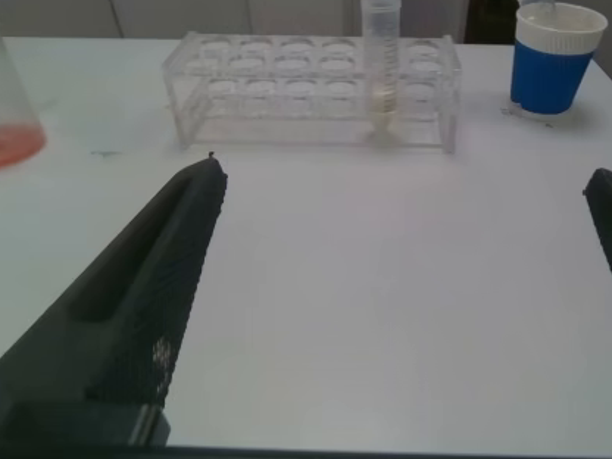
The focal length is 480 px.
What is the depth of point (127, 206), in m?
0.356
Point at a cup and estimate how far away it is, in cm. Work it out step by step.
Position in the image: (561, 28)
Edges: (554, 115), (563, 3)
Apparent span = √((563 − 554)² + (115 − 3)²) = 112 px
Physical span ≈ 10.1 cm
Distance = focal length × physical span / apparent span = 480 × 10.1 / 112 = 43.3 cm
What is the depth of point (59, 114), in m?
0.460
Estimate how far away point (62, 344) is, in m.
0.072
